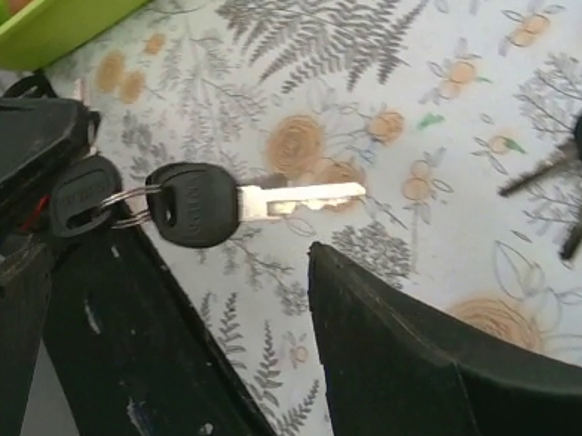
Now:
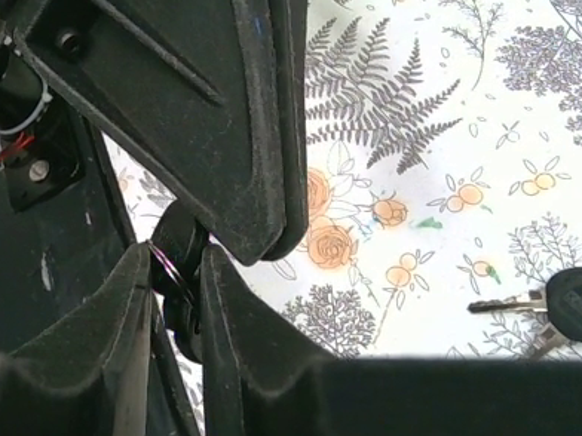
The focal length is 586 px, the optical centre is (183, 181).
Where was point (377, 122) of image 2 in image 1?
[344, 42]
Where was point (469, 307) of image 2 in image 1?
[500, 191]
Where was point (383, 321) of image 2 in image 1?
[416, 241]
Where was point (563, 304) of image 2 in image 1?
out of view
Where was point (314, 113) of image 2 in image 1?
[282, 61]
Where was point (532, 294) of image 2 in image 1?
[563, 149]
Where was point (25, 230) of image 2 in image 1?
[67, 285]
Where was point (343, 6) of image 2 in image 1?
out of view
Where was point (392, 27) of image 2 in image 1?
out of view
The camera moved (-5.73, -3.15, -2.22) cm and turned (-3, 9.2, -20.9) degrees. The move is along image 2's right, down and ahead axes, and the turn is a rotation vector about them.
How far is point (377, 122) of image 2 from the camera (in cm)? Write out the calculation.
Same point in image 1: (344, 42)
Lens distortion: small
Corrected for the turn = (344, 42) rotated by (3, -9.2, 20.9) degrees = (292, 64)
Parallax in x = 292 - 377 = -85 px
Pixels from centre = 292 - 183 = 109 px
Depth = (focal length × move right - pixels from centre × move ahead) / parallax = (586 × (-5.73) - 109 × (-2.22)) / (-85) = (-3357.78 - (-241.98)) / (-85) = -3115.8 / (-85) = 36.7 cm
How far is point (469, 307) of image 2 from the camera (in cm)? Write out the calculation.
Same point in image 1: (500, 191)
Lens distortion: small
Corrected for the turn = (500, 191) rotated by (3, -9.2, 20.9) degrees = (371, 250)
Parallax in x = 371 - 469 = -98 px
Pixels from centre = 371 - 183 = 188 px
Depth = (focal length × move right - pixels from centre × move ahead) / parallax = (586 × (-5.73) - 188 × (-2.22)) / (-98) = (-3357.78 - (-417.36)) / (-98) = -2940.42 / (-98) = 30.0 cm
